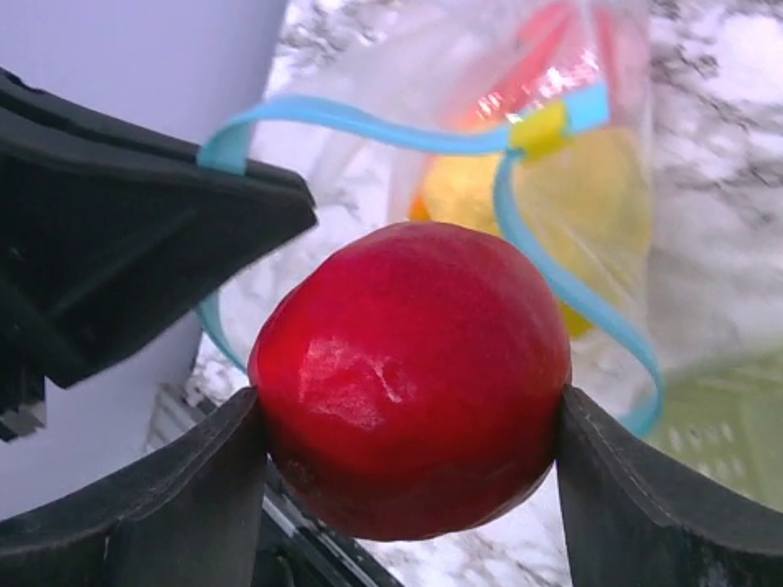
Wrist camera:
* **the red fruit at pixel (412, 368) grasp width:** 64 millimeters
* **the red fruit at pixel (412, 368) camera depth:** 117 millimeters
